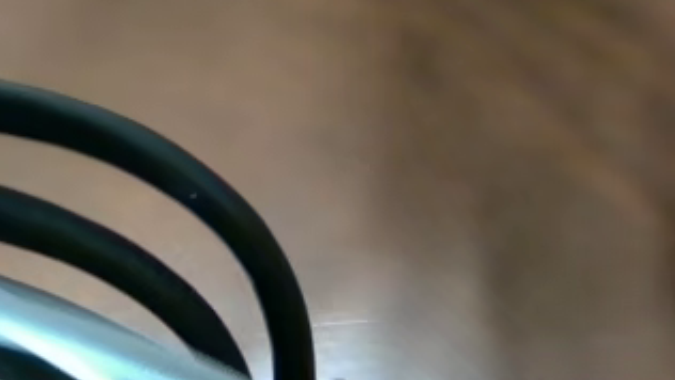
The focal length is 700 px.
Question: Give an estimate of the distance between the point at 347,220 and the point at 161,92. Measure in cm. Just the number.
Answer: 9.5

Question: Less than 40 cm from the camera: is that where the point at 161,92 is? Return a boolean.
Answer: True

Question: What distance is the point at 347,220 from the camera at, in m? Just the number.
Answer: 0.226

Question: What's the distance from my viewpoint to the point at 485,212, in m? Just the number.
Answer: 0.211

